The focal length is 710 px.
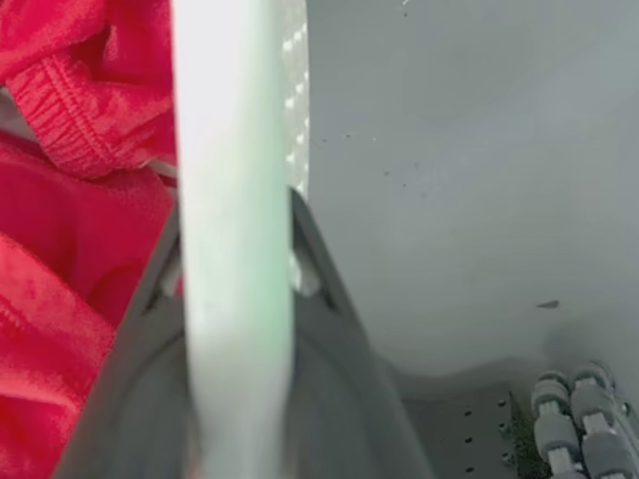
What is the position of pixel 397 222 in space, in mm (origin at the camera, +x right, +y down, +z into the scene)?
(48, -12, 463)

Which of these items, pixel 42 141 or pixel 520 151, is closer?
pixel 42 141

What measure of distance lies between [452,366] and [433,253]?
8.3 cm

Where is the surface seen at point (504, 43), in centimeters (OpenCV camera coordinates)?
(10.3, -11.1, 40.7)

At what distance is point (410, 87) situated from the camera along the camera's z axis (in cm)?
42.6

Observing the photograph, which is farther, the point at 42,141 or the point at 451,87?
the point at 451,87

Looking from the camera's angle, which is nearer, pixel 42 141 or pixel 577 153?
pixel 42 141

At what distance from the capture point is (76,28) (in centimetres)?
18.7

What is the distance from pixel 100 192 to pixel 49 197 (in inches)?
0.60

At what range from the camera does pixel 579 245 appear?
449 millimetres

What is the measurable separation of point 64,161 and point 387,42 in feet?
0.85

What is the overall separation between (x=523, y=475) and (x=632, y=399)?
9.0cm

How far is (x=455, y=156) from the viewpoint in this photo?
0.44m

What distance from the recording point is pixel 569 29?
39.8 cm

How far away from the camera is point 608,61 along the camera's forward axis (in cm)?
40.2

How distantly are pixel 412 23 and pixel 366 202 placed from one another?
0.12 metres

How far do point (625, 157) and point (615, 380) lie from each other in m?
0.15

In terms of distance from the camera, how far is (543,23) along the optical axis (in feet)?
1.31

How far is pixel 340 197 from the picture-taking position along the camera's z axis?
463 millimetres

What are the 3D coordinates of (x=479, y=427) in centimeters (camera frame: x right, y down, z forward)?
(9.9, 11.8, 48.3)

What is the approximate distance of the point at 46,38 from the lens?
18.5 cm
